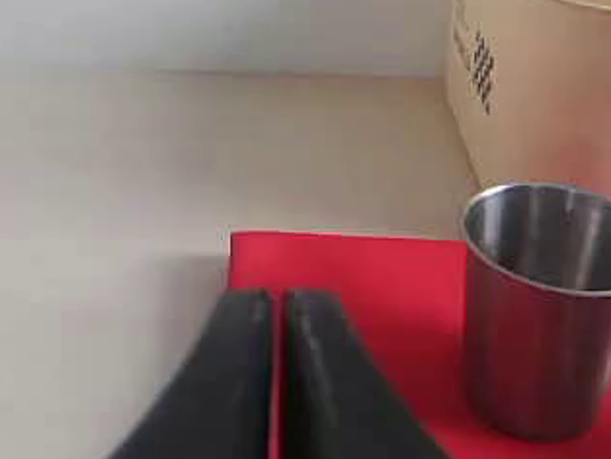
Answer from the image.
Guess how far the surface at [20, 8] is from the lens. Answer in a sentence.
The distance between the camera and the surface at [20, 8] comes out to 668 millimeters.
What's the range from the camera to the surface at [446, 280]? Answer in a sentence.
The surface at [446, 280] lies at roughly 482 millimeters from the camera.
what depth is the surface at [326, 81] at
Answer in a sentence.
The surface at [326, 81] sits 697 millimeters from the camera.
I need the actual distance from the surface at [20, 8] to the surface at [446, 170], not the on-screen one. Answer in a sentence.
The straight-line distance between the surface at [20, 8] and the surface at [446, 170] is 322 millimeters.
